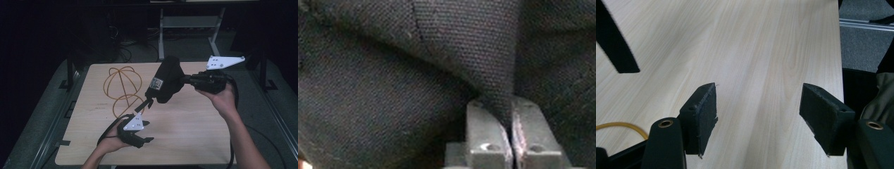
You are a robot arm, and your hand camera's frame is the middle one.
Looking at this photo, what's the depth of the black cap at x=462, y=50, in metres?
0.083
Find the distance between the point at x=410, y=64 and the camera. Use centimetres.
9.5
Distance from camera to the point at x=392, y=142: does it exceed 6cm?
Yes.
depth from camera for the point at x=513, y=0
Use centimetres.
8.2
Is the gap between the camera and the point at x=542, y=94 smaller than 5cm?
No.
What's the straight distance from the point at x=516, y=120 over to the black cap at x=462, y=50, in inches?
0.9
